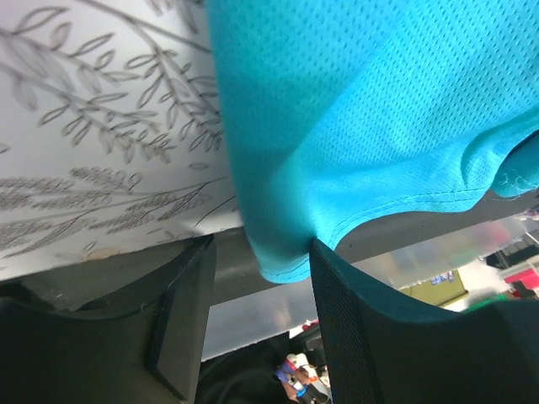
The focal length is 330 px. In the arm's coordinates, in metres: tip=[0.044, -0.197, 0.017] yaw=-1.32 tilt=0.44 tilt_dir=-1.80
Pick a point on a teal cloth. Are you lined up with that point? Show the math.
Teal cloth: at (371, 109)
Where the gripper would land: (259, 245)
Offset right in the image ≈ 0.033 m
Offset up in the image ≈ 0.075 m
Image right, in the arm's axes = (cos(yaw), sin(yaw)) = (cos(-1.32), sin(-1.32)) = (0.248, -0.969)
Image up, in the arm's axes = (-sin(yaw), cos(yaw)) = (0.969, 0.248)
Move = offset right × image right + offset up × image up = 0.033 × (0.248, -0.969) + 0.075 × (0.969, 0.248) = (0.081, -0.013) m
New position = tip + move = (0.044, -0.197) + (0.081, -0.013) = (0.125, -0.210) m
Length of the move = √(0.081² + (-0.013)²) = 0.082 m
Lined up (within 0.02 m)? 0.082 ≥ 0.02, so no
